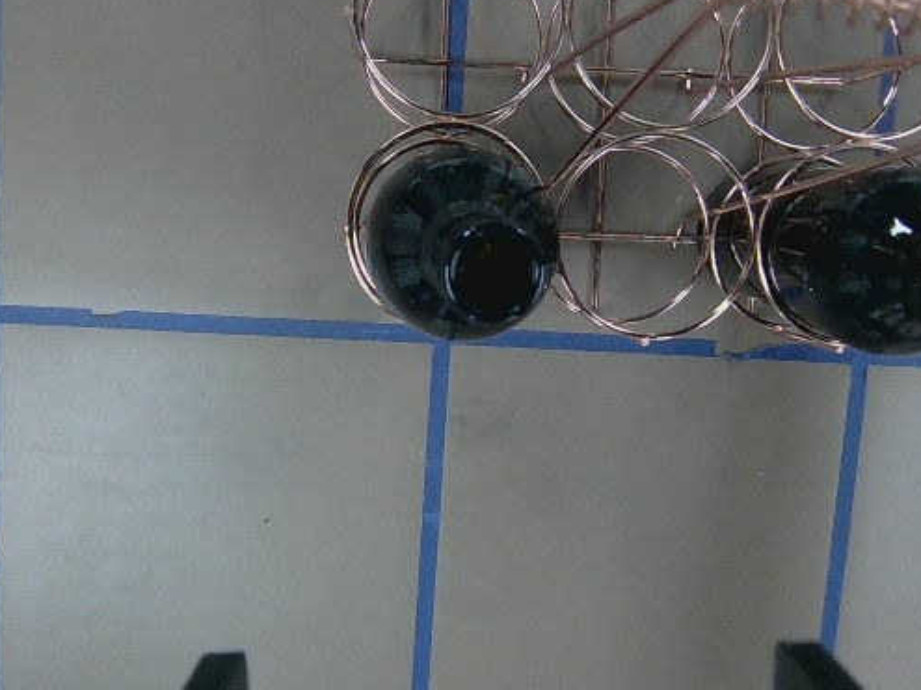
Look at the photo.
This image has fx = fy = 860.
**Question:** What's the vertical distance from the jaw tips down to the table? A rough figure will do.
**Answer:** 320 mm

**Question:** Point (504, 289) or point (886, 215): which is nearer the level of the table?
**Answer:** point (886, 215)

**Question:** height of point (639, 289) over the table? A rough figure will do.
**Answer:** 0 mm

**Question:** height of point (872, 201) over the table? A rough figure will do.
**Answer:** 157 mm

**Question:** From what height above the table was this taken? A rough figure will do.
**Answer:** 470 mm

